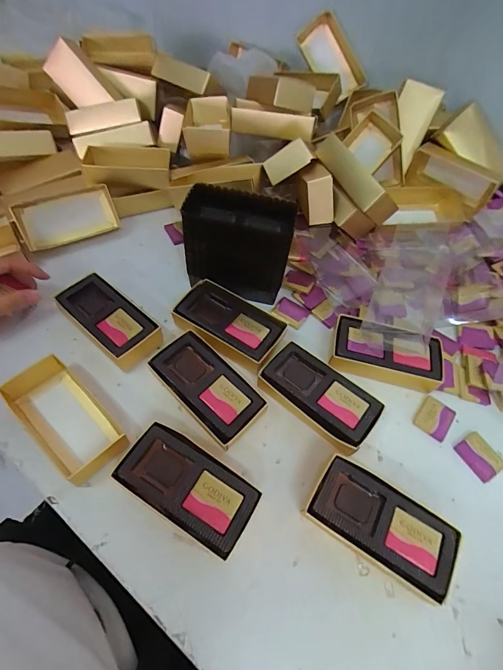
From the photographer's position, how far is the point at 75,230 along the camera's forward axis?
0.465 meters

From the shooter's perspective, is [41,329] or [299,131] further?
[299,131]

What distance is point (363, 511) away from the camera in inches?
11.09

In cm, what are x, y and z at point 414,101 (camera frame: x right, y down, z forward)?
(21.4, -30.6, 45.0)

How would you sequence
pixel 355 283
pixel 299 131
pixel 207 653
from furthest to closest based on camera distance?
pixel 299 131, pixel 355 283, pixel 207 653

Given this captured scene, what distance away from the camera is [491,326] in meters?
0.417

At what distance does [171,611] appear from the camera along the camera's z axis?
0.259 m

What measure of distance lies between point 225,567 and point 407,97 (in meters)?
0.579

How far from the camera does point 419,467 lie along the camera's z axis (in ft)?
1.097

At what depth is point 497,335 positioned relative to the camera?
1.353 ft

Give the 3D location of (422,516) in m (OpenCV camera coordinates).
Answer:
(0.139, 0.147, 0.279)

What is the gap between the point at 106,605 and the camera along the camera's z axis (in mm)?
343

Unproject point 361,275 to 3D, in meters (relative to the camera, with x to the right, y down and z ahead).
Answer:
(0.137, -0.075, 0.428)

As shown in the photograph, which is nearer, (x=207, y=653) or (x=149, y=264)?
(x=207, y=653)

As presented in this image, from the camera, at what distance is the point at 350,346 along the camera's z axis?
0.368m

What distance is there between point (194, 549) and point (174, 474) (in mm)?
63

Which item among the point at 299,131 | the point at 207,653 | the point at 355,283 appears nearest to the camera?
the point at 207,653

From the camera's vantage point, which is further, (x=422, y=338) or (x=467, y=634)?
(x=422, y=338)

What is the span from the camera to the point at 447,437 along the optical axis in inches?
13.70

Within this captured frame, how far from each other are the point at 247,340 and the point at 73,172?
14.00 inches

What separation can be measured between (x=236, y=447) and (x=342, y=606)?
14.8 centimetres

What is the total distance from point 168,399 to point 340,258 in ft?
0.941

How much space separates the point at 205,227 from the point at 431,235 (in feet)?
1.009
